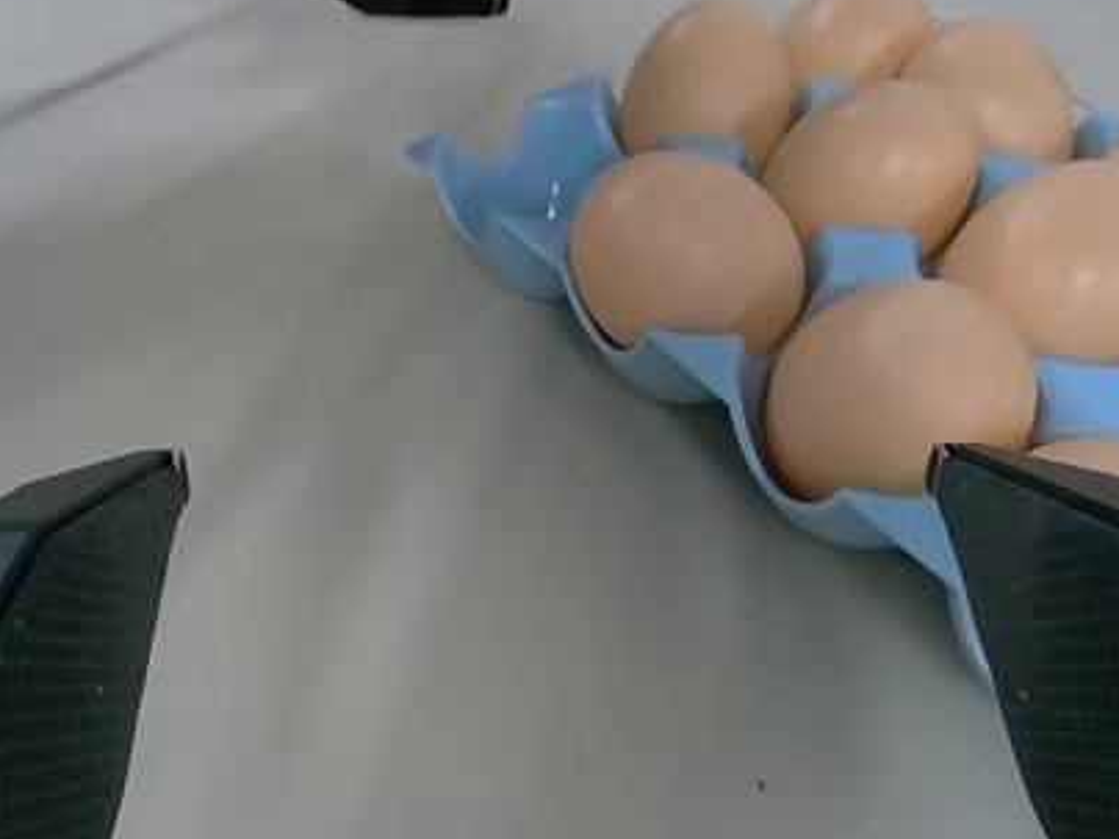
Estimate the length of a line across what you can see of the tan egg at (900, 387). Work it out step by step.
Actual size ~ 4.3 cm
Edges: (769, 395), (1034, 380)
Apparent size = sqrt((1034 - 769)**2 + (395 - 380)**2) = 265 px
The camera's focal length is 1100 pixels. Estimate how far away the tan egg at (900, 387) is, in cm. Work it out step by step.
Depth = focal length * actual size / apparent size = 1100 * 4.3 / 265 = 17.8 cm
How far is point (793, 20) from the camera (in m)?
0.28
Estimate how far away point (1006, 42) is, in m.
0.25
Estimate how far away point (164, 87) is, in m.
0.33
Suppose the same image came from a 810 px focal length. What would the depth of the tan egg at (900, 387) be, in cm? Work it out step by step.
Depth = focal length * actual size / apparent size = 810 * 4.3 / 265 = 13.1 cm
